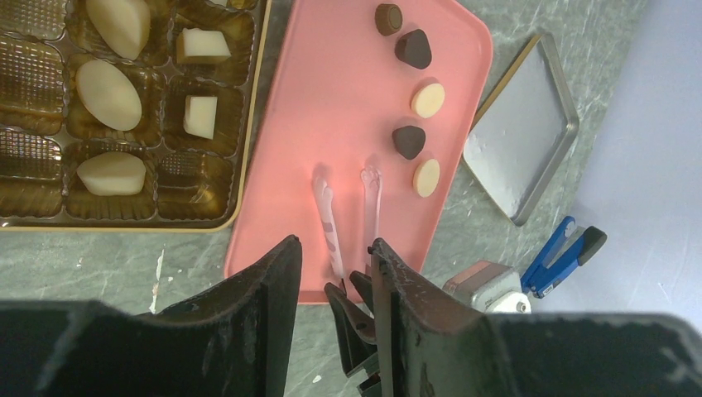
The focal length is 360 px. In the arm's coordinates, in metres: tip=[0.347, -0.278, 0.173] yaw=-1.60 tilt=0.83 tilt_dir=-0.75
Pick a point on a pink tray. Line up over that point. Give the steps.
Pink tray: at (344, 86)
Where the gripper would land: (248, 188)
Error right in the image: about 0.105 m
Error up in the image: about 0.063 m
Image right, in the arm's axes = (cos(yaw), sin(yaw)) = (cos(-1.60), sin(-1.60)) = (-0.029, -1.000)
Image up, in the arm's axes = (-sin(yaw), cos(yaw)) = (1.000, -0.029)
Move = error right * image right + error up * image up = 0.105 * (-0.029, -1.000) + 0.063 * (1.000, -0.029) = (0.060, -0.107) m
Goal = tip + move = (0.347, -0.278) + (0.060, -0.107) = (0.407, -0.385) m
Distance to move = sqrt(0.060^2 + (-0.107)^2) = 0.123 m
Already lined up (within 0.02 m)? 0.123 >= 0.02, so no
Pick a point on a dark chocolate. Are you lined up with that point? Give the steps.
Dark chocolate: at (391, 16)
Where the gripper would land: (248, 188)
Error right in the image: about 0.141 m
Error up in the image: about 0.119 m
Image right, in the arm's axes = (cos(yaw), sin(yaw)) = (cos(-1.60), sin(-1.60)) = (-0.029, -1.000)
Image up, in the arm's axes = (-sin(yaw), cos(yaw)) = (1.000, -0.029)
Move = error right * image right + error up * image up = 0.141 * (-0.029, -1.000) + 0.119 * (1.000, -0.029) = (0.115, -0.144) m
Goal = tip + move = (0.347, -0.278) + (0.115, -0.144) = (0.462, -0.422) m
Distance to move = sqrt(0.115^2 + (-0.144)^2) = 0.184 m
Lined up (within 0.02 m)? 0.184 >= 0.02, so no
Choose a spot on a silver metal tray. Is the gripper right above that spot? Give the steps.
Silver metal tray: at (527, 121)
Where the gripper would land: (248, 188)
Error right in the image: about 0.380 m
Error up in the image: about 0.024 m
Image right, in the arm's axes = (cos(yaw), sin(yaw)) = (cos(-1.60), sin(-1.60)) = (-0.029, -1.000)
Image up, in the arm's axes = (-sin(yaw), cos(yaw)) = (1.000, -0.029)
Move = error right * image right + error up * image up = 0.380 * (-0.029, -1.000) + 0.024 * (1.000, -0.029) = (0.013, -0.381) m
Goal = tip + move = (0.347, -0.278) + (0.013, -0.381) = (0.360, -0.659) m
Distance to move = sqrt(0.013^2 + (-0.381)^2) = 0.381 m
Lined up (within 0.02 m)? 0.381 >= 0.02, so no
